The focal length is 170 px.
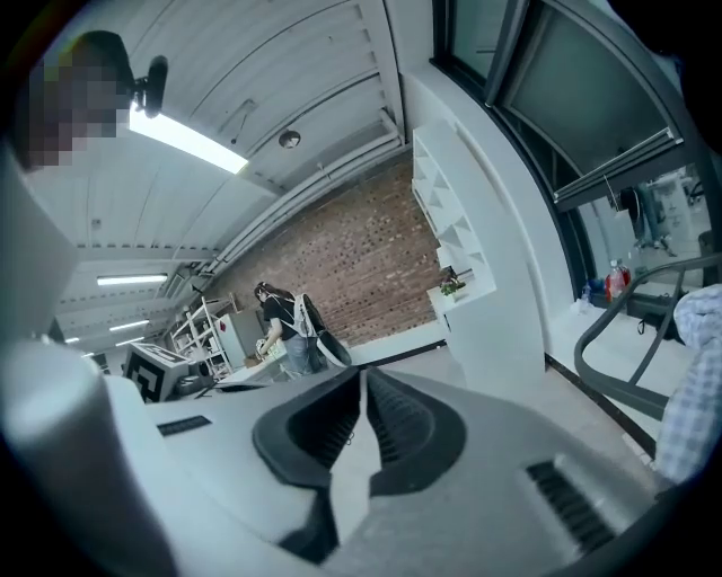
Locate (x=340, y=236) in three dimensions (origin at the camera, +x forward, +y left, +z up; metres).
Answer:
(2.255, 0.320, 0.647)

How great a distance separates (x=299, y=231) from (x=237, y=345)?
2008 mm

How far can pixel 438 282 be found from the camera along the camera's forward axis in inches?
78.02

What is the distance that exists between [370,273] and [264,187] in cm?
175.9

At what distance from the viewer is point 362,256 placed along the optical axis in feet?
7.216

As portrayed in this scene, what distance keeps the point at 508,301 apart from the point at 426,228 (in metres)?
1.369

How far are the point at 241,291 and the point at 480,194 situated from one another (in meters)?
3.705

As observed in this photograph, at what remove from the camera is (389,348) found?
7.130 feet

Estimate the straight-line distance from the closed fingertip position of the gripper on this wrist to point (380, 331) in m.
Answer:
2.206

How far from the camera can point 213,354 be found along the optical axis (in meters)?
2.405

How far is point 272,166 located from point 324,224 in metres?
1.030

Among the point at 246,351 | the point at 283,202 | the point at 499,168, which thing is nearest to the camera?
the point at 499,168

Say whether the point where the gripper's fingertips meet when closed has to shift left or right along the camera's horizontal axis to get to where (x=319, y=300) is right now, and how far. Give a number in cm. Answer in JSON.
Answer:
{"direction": "left", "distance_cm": 62.9}

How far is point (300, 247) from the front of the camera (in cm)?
242.9

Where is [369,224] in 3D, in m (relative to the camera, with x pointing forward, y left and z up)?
(2.138, -0.074, 0.763)

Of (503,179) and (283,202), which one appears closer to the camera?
(503,179)

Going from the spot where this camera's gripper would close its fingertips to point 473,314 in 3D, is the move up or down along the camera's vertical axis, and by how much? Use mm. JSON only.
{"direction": "down", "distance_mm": 134}

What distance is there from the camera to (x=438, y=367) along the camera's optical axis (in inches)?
62.80

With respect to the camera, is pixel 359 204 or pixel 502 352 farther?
pixel 359 204

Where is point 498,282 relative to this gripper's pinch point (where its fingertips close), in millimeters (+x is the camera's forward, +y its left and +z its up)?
(746, -796, 61)

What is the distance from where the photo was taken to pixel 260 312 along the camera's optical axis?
2.754m

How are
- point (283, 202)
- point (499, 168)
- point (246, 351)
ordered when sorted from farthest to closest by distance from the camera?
point (246, 351) → point (283, 202) → point (499, 168)

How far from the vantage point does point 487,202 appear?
0.830 m

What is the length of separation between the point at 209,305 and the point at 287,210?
2252mm

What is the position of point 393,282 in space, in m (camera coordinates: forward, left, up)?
(2.126, -0.371, 0.017)

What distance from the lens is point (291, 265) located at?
250.1 centimetres

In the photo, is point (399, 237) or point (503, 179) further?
point (399, 237)
